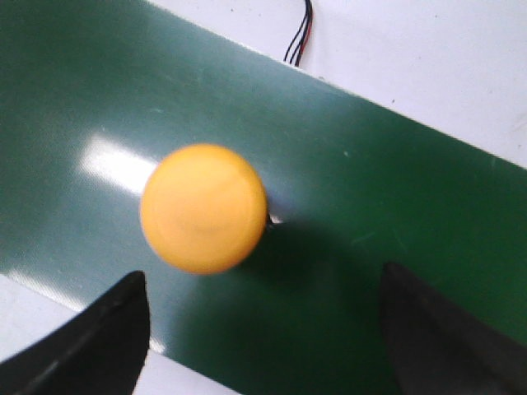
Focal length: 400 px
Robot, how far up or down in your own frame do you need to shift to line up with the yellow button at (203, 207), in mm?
29 mm up
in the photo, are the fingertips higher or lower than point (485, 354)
higher
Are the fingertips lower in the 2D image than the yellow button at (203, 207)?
yes
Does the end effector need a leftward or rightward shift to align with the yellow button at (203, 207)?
left
